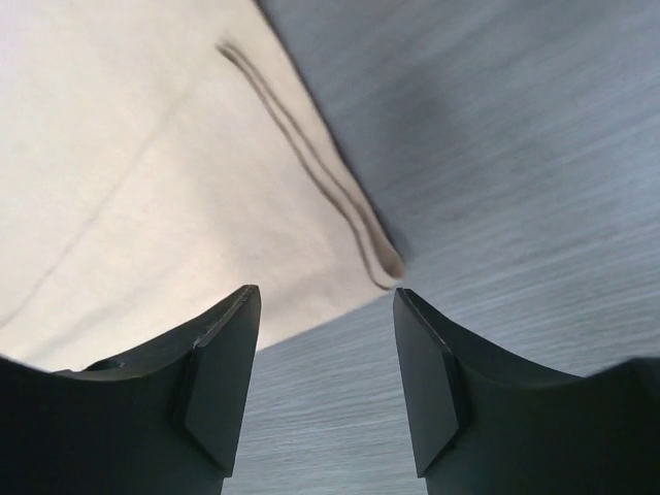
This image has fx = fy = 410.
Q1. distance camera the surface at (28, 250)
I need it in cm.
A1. About 31.5cm.

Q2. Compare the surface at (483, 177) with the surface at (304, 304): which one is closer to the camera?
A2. Going with the surface at (483, 177).

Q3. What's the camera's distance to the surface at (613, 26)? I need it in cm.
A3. It's 14.3cm away.

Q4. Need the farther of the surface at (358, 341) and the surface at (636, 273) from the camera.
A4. The surface at (358, 341) lies farther out.

